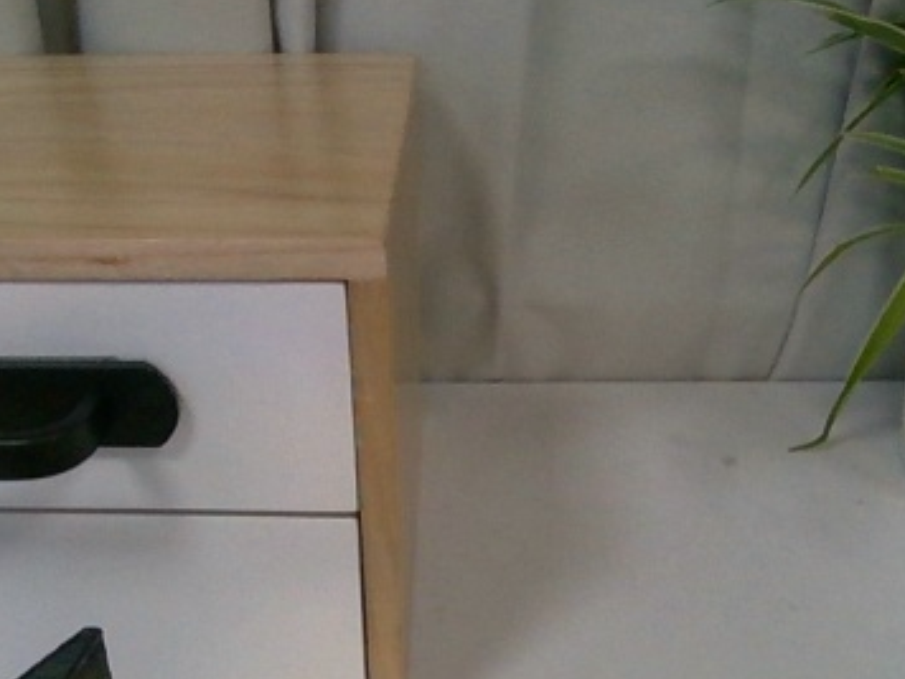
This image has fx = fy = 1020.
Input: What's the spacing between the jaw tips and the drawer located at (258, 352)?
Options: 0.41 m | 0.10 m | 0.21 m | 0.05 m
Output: 0.21 m
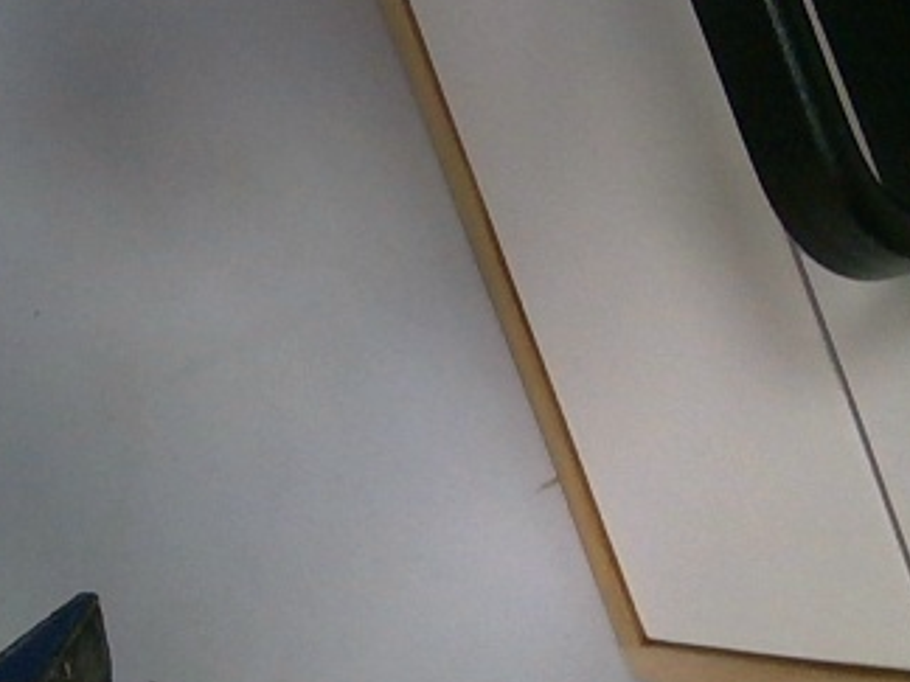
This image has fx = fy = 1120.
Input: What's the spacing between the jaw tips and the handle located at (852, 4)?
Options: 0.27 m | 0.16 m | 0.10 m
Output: 0.10 m
